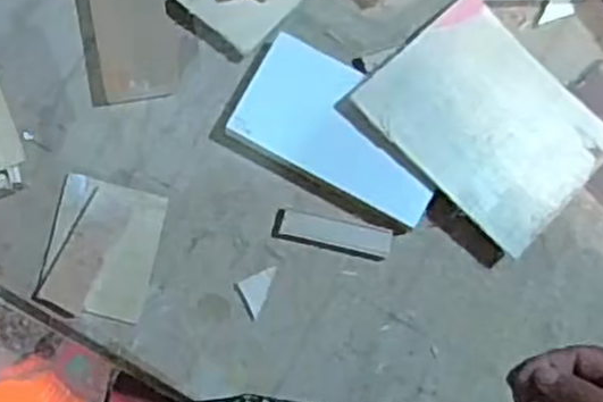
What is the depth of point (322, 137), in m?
0.545
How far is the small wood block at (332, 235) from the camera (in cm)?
54.9
